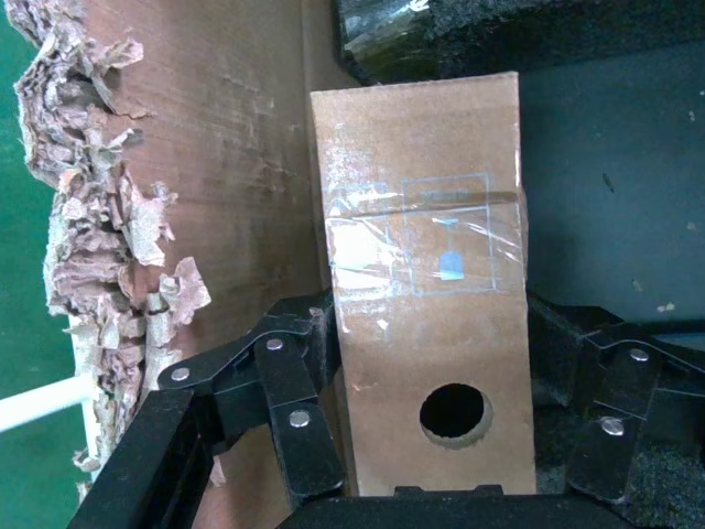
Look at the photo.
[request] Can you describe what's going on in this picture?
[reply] A black two-fingered gripper is positioned around a brown cardboard piece that has clear tape and a round hole in it. To the left is a larger sheet or wall of cardboard with a badly torn, ragged edge, next to a green surface. Dark, rough-textured material and a dark bluish surface are visible on the right.
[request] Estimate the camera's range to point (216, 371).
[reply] 0.116 meters
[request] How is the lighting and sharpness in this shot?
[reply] Fairly even light, reasonably sharp, with glare on the tape
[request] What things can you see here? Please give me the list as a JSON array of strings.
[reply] ["black gripper fingers", "brown cardboard box with a round hole", "clear tape", "larger cardboard piece with a torn edge", "green surface", "white rod-like object", "dark rough-textured material", "dark bluish surface"]
